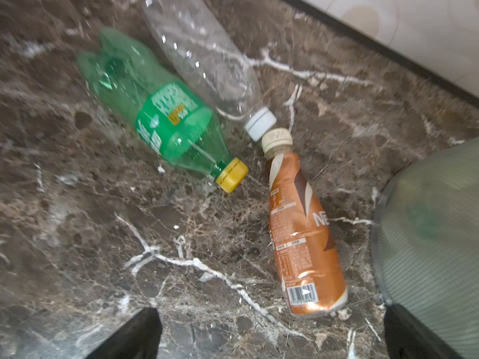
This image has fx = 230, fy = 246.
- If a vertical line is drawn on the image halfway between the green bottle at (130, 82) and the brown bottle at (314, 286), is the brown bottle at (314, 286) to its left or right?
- Right.
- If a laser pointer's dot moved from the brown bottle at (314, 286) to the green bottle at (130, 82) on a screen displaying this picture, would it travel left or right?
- Left.
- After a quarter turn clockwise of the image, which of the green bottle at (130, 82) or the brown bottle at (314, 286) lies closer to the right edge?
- The green bottle.
